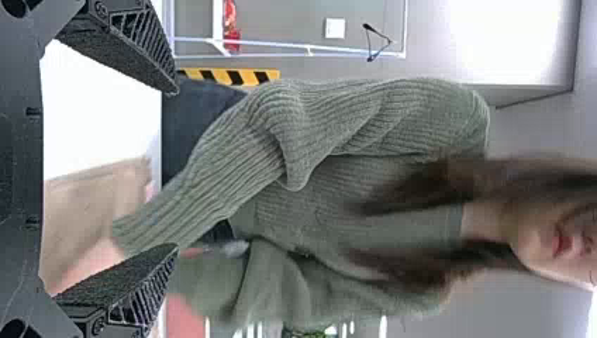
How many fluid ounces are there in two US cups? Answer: There are 16 US fluid ounces in two US cups.
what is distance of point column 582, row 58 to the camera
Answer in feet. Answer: about 6.1 feet
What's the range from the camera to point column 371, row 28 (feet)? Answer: about 6.2 feet
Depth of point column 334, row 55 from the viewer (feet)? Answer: about 6.6 feet
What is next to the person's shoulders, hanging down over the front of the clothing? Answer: Long dark hair
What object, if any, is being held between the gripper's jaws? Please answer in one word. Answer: Nothing
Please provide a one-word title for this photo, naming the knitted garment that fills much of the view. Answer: Sweater
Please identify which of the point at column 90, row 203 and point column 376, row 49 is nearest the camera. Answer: the point at column 90, row 203
